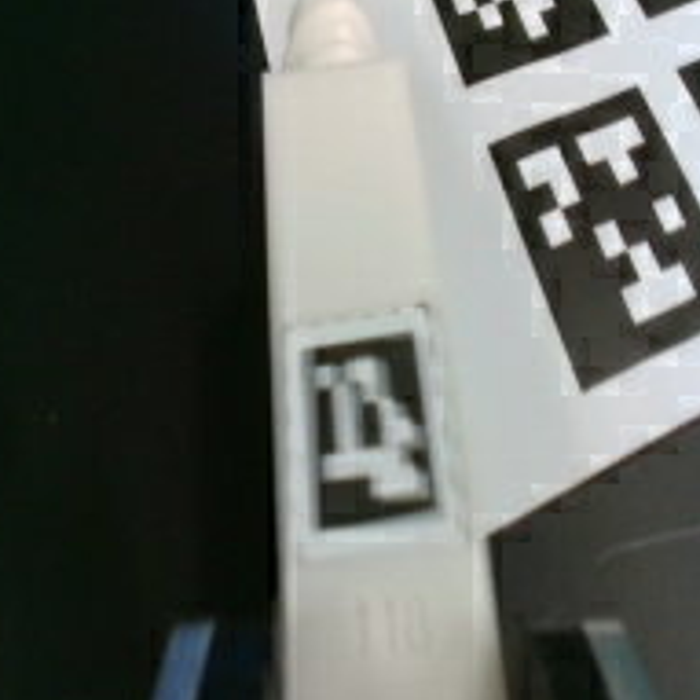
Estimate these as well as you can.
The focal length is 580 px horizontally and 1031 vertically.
Distance of the point at [240, 412] relative to the point at [276, 298], in cm? A rough figure will do. 3cm
Which of the two, the point at [185, 243] or the point at [276, 298], is further from the camera? the point at [185, 243]
How far is the point at [89, 152] away from the point at [177, 320], in cm? A rough figure will do. 4cm
I'm trying to figure out how much farther back the point at [89, 152] is than the point at [536, 467]. Any idea, in cm? A rough figure will do. 4cm
Is the point at [177, 320] out past 30cm from the camera? no
Estimate how far from the lens the point at [240, 412] is. Measure in cm. A rough figure will do. 13cm
If I'm looking through this camera, how far away is the point at [573, 214], in cm? A rough figure will do. 15cm
